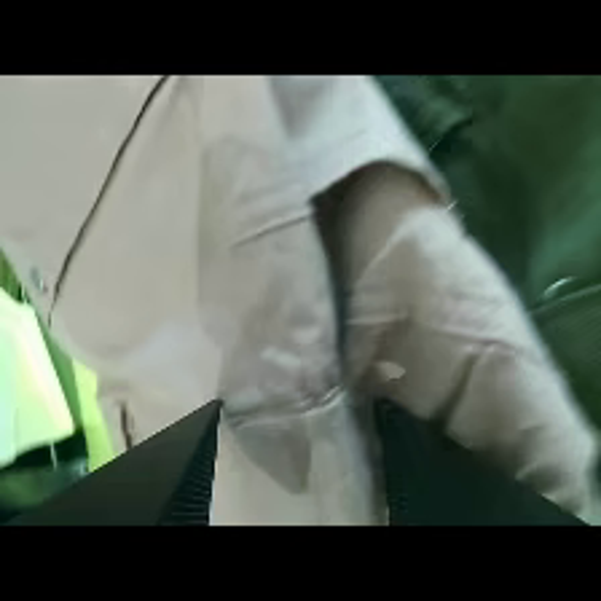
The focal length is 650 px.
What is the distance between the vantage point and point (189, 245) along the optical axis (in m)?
0.17

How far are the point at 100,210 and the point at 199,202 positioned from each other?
0.111 feet

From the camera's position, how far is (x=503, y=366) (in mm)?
135

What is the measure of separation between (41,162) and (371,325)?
0.11 m

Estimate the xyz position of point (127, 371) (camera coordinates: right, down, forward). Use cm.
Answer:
(-4.8, 1.9, 20.2)

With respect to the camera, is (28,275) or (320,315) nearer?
(320,315)

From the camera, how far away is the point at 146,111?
0.540ft

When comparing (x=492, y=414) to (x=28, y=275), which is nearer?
(x=492, y=414)

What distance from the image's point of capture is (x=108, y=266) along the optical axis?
0.19 metres

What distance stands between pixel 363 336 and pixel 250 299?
29 mm

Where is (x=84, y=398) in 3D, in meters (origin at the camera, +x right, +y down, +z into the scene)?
(-0.146, 0.065, 0.482)

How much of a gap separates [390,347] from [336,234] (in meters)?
0.03

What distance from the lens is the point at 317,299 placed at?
0.497 feet

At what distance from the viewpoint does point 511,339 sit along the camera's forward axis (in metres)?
0.14

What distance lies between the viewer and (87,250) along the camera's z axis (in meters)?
0.19

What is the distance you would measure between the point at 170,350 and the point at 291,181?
0.07 metres

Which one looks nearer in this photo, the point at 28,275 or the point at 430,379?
the point at 430,379

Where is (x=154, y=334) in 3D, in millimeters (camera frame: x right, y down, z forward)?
(-37, 7, 191)

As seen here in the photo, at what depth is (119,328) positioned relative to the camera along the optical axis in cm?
19.8

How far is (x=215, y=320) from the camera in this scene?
172mm

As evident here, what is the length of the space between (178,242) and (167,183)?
1.6cm
